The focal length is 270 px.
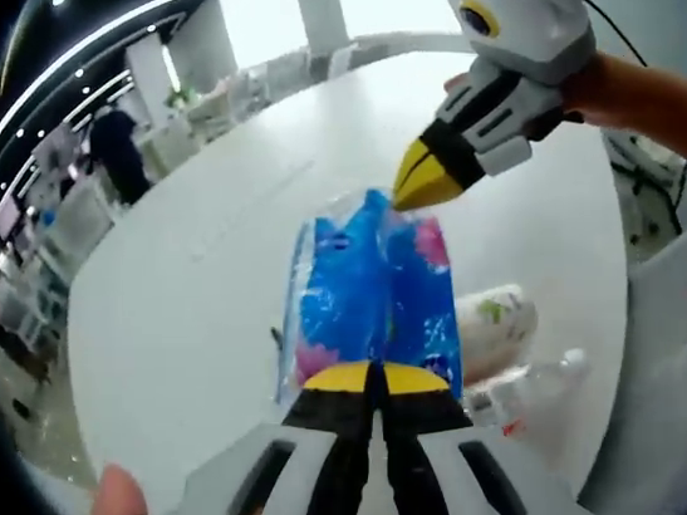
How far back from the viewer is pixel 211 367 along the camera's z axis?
26.4cm

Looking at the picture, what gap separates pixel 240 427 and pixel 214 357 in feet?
0.30

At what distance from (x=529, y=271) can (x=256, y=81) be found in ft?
9.49

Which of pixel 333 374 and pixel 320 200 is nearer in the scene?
pixel 333 374

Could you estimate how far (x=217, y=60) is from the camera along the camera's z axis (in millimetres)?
3338

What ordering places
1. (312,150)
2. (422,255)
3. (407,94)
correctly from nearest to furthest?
1. (422,255)
2. (312,150)
3. (407,94)

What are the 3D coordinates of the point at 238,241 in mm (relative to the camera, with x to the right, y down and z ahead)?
(-168, -24, 399)

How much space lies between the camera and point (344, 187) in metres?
0.42

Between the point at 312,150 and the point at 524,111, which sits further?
the point at 312,150

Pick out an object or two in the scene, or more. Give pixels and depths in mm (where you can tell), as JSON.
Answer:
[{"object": "white table", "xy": [200, 268], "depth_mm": 382}, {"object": "paper cup", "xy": [499, 322], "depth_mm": 166}, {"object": "clear bottle", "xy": [533, 388]}]

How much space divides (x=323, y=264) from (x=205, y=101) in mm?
3292

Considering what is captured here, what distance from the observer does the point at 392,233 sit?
0.17 metres

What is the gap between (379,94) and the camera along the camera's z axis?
29.88 inches

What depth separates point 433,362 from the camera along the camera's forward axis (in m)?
0.13

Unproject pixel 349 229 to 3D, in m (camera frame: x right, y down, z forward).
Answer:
(0.004, -0.018, 0.172)

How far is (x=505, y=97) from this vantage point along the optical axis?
12.6 centimetres

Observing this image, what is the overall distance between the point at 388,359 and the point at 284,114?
93.2cm

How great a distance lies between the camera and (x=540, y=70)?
0.08 m
